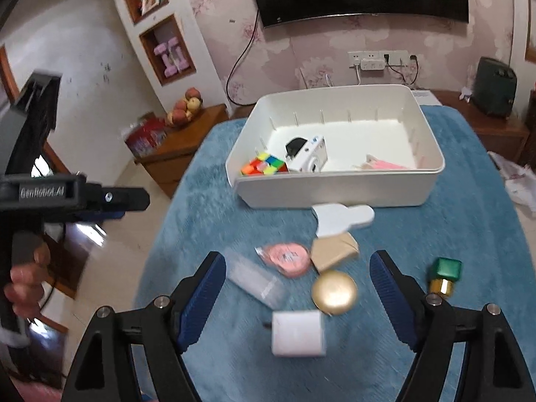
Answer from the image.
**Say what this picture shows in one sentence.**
Black gripper jaws are positioned over a blue-covered table with small assorted objects and a white open bin in a home-like room.

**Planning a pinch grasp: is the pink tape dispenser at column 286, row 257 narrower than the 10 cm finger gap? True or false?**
True

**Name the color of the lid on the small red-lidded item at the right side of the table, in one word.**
Green

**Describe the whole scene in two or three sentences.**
A table with a blue covering holds a white open bin with a few items inside, and several small objects are spread out in front of it, including a round gold item, a pink item and a white block. Black gripper jaws with dark blue pads reach in from the bottom edge, and another black device held by a hand is at the left. Behind the table are a floral-patterned wall with outlets, wooden furniture and the lower edge of a dark screen.

